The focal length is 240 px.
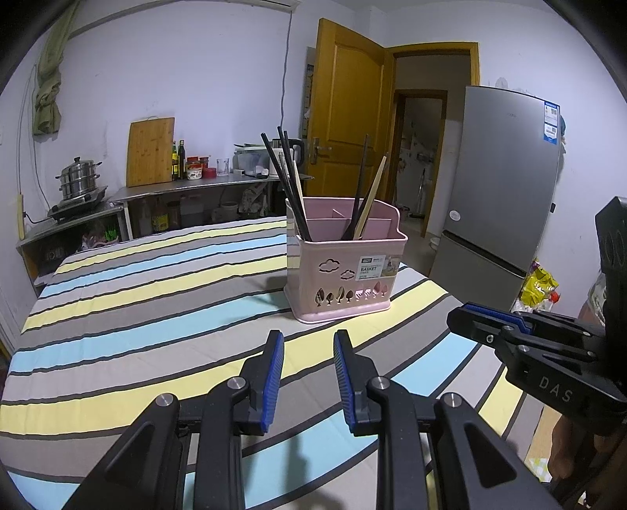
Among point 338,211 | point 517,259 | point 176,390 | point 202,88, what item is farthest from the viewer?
point 202,88

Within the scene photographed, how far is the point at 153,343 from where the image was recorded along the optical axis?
239 millimetres

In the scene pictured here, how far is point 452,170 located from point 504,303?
218.3 centimetres

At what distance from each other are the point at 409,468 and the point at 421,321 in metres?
0.31

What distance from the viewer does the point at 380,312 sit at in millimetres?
333

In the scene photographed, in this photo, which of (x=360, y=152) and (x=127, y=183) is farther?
(x=360, y=152)

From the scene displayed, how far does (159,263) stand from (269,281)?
231mm

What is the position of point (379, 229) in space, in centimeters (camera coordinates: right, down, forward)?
(9.8, -6.3, 32.8)

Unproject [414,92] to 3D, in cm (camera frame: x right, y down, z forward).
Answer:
(136.3, -239.5, 227.9)

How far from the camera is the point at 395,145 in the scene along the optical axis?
294.4cm

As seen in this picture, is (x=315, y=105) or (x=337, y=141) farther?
(x=337, y=141)

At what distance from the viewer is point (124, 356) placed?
21.0 cm

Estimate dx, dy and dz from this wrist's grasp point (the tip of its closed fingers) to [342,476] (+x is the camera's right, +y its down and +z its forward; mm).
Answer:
(25, 125, 9)

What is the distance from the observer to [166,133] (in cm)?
111.7

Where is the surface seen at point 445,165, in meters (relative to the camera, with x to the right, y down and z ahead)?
(1.634, -1.317, 2.363)

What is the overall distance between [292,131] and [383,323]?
1806mm

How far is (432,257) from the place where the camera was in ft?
7.67

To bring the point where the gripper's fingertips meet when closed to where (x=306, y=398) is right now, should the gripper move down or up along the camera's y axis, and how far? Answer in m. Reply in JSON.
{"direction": "down", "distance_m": 0.083}

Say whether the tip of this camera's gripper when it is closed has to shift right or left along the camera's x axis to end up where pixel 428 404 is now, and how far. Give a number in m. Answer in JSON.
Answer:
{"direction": "right", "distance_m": 0.041}

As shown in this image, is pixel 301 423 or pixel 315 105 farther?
pixel 315 105

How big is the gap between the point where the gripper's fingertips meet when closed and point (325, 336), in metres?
0.16

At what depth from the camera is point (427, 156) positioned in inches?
133.09

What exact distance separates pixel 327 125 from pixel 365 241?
1.49 metres

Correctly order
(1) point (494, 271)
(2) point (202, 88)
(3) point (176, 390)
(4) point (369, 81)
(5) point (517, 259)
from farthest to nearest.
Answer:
(4) point (369, 81) > (2) point (202, 88) > (1) point (494, 271) > (5) point (517, 259) > (3) point (176, 390)

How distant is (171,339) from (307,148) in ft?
4.92

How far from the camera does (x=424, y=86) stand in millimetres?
2108

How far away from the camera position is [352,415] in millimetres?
67
